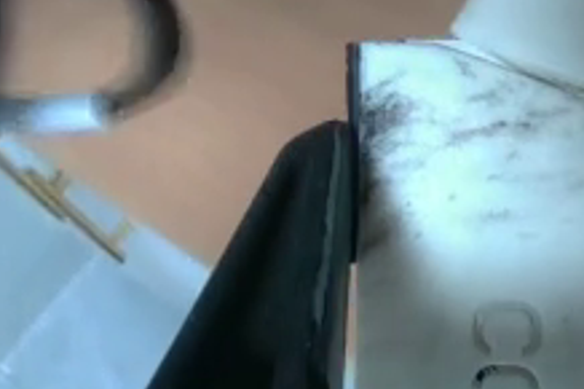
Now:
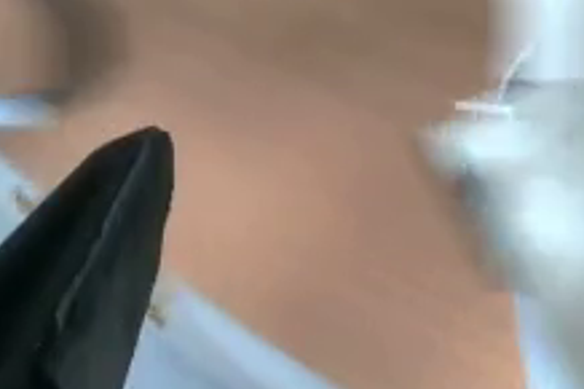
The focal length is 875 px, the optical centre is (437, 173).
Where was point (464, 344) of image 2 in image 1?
hidden
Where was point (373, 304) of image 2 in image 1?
hidden
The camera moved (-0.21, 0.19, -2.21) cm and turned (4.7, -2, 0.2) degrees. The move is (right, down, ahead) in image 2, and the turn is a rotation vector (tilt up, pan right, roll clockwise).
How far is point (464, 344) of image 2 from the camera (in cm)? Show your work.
In image 1: hidden, so can't triangulate
Depth by eye ~ 50.5 cm
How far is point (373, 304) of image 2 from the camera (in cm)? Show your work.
In image 1: hidden, so can't triangulate
Depth by eye ~ 53.2 cm
